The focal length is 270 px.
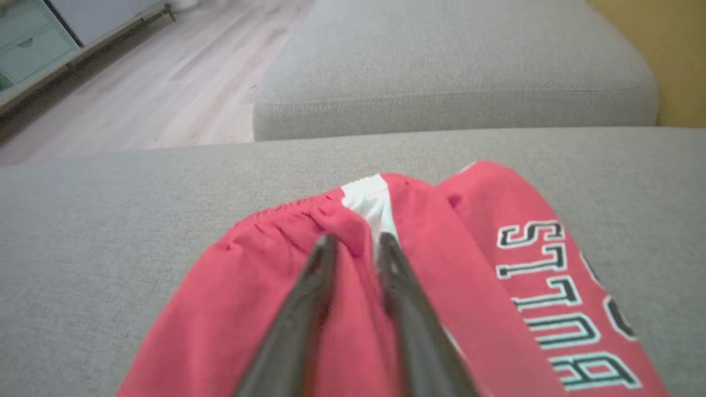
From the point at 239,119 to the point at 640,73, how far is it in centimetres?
108.0

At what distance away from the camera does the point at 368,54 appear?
0.369 m

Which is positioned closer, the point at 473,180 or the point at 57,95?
the point at 473,180

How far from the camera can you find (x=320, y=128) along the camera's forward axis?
37.1 cm

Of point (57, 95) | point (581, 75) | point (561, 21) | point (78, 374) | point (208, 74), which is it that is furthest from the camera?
point (57, 95)

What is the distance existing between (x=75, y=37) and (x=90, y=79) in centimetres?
23.8

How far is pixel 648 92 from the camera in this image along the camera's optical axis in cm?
30.3

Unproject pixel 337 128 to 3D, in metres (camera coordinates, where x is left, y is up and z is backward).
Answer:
(0.021, 0.125, -0.367)

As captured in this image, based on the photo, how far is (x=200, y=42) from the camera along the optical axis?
1.717 metres

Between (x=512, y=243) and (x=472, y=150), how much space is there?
124mm

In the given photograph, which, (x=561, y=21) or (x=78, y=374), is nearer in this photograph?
(x=78, y=374)

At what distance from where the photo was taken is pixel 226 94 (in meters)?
1.176

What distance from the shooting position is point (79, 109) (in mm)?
1366

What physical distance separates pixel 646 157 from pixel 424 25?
0.327 meters

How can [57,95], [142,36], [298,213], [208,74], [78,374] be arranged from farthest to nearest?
[142,36] > [57,95] > [208,74] > [78,374] > [298,213]

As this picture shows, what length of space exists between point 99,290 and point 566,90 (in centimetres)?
46.4

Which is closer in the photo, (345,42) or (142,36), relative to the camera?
(345,42)

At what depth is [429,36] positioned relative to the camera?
0.365m

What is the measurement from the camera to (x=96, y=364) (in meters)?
0.130

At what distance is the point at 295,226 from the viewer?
10.6cm

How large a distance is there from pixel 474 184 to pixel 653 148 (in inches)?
7.52

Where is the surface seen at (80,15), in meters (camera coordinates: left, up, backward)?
(1.649, 1.241, -1.515)

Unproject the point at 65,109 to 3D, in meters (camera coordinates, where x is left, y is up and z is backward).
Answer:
(1.577, 0.609, -1.406)
